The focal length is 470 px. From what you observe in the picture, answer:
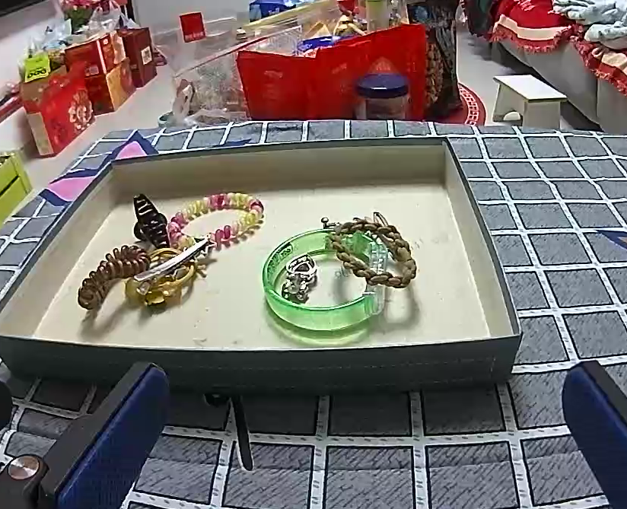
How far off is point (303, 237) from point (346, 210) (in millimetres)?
59

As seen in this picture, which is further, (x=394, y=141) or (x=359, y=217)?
(x=394, y=141)

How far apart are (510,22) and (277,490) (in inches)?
94.19

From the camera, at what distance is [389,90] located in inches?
28.48

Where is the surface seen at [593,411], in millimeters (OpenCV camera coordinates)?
(54, 32, 77)

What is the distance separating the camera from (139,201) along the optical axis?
31.5 cm

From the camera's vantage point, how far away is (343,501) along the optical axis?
6.91 inches

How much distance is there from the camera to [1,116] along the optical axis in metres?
1.75

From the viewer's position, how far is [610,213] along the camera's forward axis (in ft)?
1.01

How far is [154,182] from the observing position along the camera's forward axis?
15.25 inches

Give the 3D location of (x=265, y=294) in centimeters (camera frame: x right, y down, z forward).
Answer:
(-2.7, 2.2, 26.0)

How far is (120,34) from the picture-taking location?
8.013 ft

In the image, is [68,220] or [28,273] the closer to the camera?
[28,273]

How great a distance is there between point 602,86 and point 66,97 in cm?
235.7

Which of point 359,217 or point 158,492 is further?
point 359,217

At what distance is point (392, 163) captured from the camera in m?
0.36

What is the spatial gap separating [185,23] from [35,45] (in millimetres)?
2192

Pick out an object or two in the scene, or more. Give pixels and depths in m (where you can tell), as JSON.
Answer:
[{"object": "shallow rectangular tray", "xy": [254, 361], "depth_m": 0.205}, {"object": "braided brown bracelet", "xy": [377, 251]}]
